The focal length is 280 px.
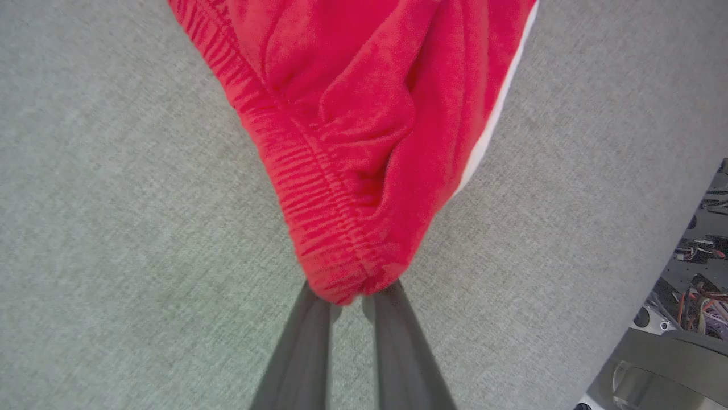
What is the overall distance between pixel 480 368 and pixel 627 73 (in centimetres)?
15.9

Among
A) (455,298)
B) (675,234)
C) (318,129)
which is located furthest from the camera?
(675,234)

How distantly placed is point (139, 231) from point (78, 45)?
3.60 inches

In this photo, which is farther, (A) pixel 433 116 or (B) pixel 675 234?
(B) pixel 675 234

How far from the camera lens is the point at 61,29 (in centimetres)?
11.9

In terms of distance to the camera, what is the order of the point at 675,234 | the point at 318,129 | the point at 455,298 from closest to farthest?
the point at 318,129 → the point at 455,298 → the point at 675,234

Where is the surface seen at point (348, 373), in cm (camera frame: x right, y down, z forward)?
(-0.6, 7.2, 11.3)

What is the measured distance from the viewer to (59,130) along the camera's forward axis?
117mm

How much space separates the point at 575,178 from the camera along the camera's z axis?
0.417ft

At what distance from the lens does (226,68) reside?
0.102 m

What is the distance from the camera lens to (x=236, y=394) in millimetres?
109

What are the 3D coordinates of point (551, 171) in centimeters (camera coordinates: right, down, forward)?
(8.6, -1.2, 12.5)

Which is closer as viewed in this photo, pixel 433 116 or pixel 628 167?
pixel 433 116

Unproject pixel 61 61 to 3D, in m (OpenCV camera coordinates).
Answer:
(-0.137, -0.061, 0.118)

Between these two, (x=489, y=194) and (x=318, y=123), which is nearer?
(x=318, y=123)

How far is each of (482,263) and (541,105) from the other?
77mm

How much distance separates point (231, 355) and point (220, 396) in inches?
0.67

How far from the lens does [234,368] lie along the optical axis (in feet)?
0.358

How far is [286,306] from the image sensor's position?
0.368ft

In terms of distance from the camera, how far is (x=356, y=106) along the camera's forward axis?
9.6 centimetres

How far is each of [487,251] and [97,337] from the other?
6.51 inches

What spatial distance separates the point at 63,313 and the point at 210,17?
13.4cm

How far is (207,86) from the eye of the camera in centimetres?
11.9
